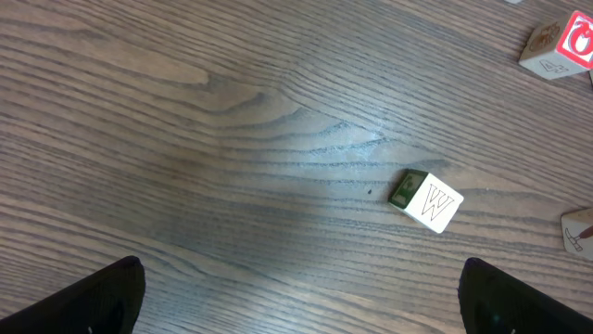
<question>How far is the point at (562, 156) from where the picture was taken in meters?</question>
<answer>Estimated at 0.235 m.</answer>
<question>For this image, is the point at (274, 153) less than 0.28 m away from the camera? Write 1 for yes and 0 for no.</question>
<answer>1</answer>
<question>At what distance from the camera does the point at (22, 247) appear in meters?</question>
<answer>Close to 0.202 m.</answer>
